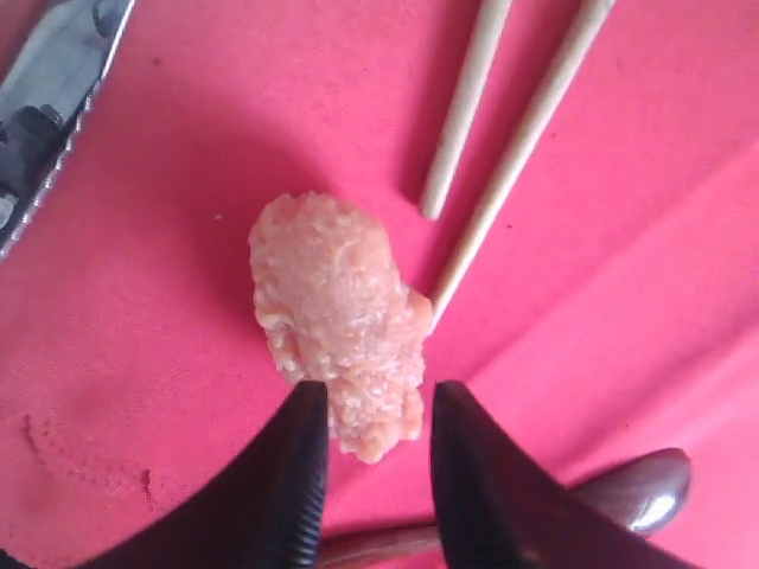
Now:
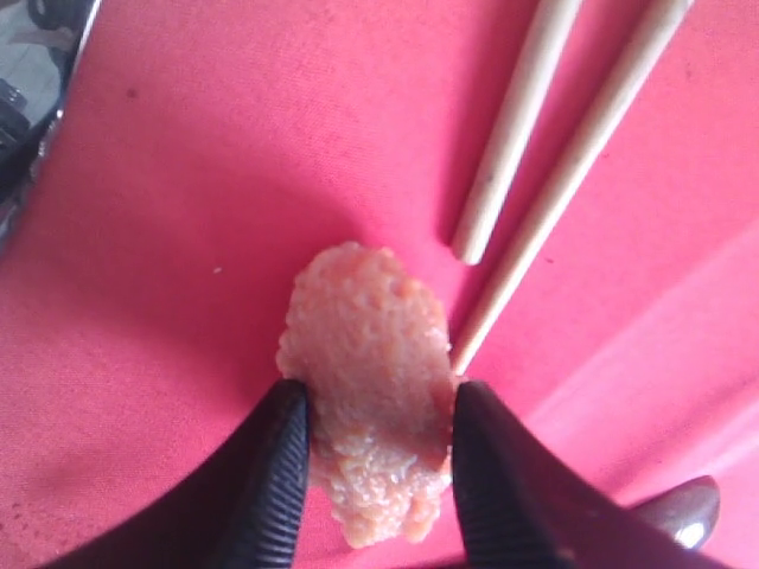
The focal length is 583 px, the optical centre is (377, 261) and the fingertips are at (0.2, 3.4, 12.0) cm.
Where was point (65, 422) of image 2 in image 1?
[91, 351]
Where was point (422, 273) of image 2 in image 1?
[390, 225]
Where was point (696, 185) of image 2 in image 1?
[636, 162]
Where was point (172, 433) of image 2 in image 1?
[179, 365]
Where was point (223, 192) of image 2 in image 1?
[226, 149]
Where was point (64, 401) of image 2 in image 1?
[91, 330]
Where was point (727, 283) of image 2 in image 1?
[673, 253]
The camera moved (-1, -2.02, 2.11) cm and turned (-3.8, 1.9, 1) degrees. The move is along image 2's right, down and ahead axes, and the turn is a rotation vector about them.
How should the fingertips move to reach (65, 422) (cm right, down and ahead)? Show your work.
Match in image 1: (91, 351)
Lens distortion: small
With the camera's turn undone = (91, 351) rotated by (3.8, -1.9, -1) degrees = (70, 318)
Parallax in y = 318 - 422 = -104 px
Pixels from centre = 318 - 261 = 57 px
Depth = (focal length × move down - pixels from centre × move ahead) / parallax = (583 × (-2.02) - 57 × 2.11) / (-104) = (-1177.66 - 120.27) / (-104) = -1297.93 / (-104) = 12.5 cm
Right of the camera = (x - centre x) × depth / focal length = (65 - 377) × 12.5 / 583 = -6.7 cm
Down from the camera = (y - centre y) × depth / focal length = (422 - 261) × 12.5 / 583 = 3.5 cm
Offset = (right, down, depth) - fingertips = (-6.7, 3.5, 12.5) - (0.2, 3.4, 12.0) = (-6.9, 0.1, 0.5) cm
Between the fingers? no
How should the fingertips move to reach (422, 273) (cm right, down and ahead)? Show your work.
Match in image 1: (390, 225)
Lens distortion: small
With the camera's turn undone = (390, 225) rotated by (3.8, -1.9, -1) degrees = (370, 186)
Parallax in y = 186 - 273 = -87 px
Pixels from centre = 186 - 261 = -75 px
Depth = (focal length × move down - pixels from centre × move ahead) / parallax = (583 × (-2.02) - (-75) × 2.11) / (-87) = (-1177.66 - (-158.25)) / (-87) = -1019.41 / (-87) = 11.7 cm
Right of the camera = (x - centre x) × depth / focal length = (422 - 377) × 11.7 / 583 = 0.9 cm
Down from the camera = (y - centre y) × depth / focal length = (273 - 261) × 11.7 / 583 = 0.2 cm
Offset = (right, down, depth) - fingertips = (0.9, 0.2, 11.7) - (0.2, 3.4, 12.0) = (0.7, -3.2, -0.3) cm
Between the fingers? no
